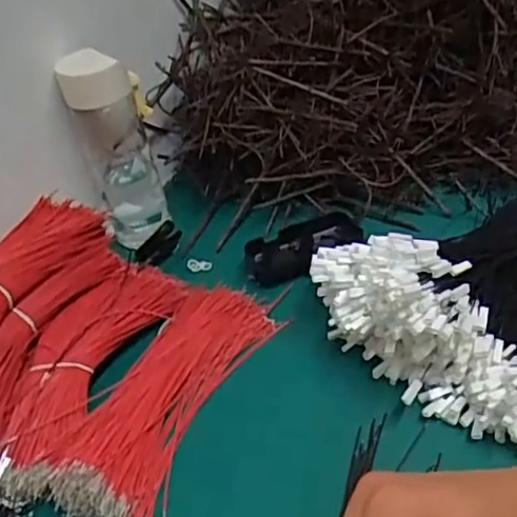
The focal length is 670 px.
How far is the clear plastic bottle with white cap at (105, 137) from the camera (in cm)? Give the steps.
Endpoints: (78, 49), (150, 237)
True span ≈ 19.3 cm
Span in pixels = √((150 − 78)² + (237 − 49)²) = 201 px
Distance from the camera = focal length × true span ÷ span in pixels = 670 × 19.3 ÷ 201 = 64.3 cm
